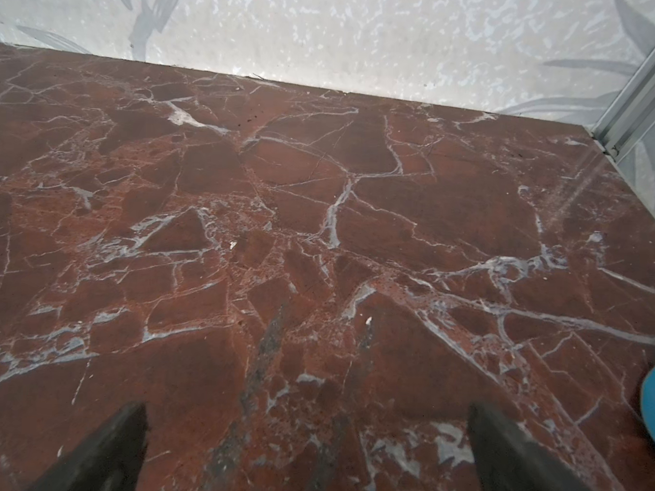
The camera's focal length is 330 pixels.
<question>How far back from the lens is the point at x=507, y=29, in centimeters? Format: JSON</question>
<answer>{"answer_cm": 36.6}</answer>
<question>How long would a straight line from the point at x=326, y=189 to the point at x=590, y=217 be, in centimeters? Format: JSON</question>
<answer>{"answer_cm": 22.5}</answer>
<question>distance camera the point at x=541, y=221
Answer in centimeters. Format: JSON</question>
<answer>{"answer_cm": 28.1}</answer>
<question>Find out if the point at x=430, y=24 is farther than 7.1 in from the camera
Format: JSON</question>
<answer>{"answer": true}</answer>
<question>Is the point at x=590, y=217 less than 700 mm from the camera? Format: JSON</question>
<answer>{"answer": true}</answer>
